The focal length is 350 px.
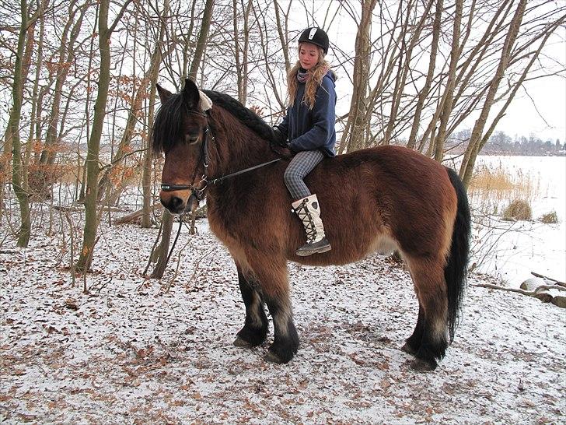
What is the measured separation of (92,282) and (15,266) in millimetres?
1513

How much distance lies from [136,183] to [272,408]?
8.88 meters

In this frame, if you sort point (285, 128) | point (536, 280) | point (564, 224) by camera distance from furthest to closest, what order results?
point (564, 224) → point (536, 280) → point (285, 128)

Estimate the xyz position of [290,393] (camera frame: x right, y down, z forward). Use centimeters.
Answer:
(6, 143, 280)

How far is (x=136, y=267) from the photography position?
5.59 meters

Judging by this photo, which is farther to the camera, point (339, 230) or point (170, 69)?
point (170, 69)

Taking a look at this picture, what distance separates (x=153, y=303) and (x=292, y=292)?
6.23 ft

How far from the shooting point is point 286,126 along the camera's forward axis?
3.88m

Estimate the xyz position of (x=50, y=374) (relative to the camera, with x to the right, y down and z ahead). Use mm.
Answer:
(-1844, 1288, 2807)

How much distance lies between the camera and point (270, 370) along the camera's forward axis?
10.2 ft

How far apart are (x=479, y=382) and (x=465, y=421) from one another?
0.63 metres

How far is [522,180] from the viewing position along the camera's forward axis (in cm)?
1199

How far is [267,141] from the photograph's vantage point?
340 cm

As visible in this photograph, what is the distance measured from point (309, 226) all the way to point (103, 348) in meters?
2.22

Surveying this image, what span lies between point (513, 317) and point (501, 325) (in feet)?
1.38

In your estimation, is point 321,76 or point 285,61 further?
point 285,61

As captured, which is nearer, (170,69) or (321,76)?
(321,76)

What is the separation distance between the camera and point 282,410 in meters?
2.58

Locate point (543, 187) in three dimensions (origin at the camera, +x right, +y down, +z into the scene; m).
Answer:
(9.54, -0.90, 12.96)

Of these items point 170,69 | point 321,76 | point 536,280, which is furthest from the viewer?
point 536,280

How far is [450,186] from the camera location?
3.35 meters

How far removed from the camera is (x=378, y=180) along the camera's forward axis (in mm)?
3234

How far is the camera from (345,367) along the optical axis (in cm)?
322
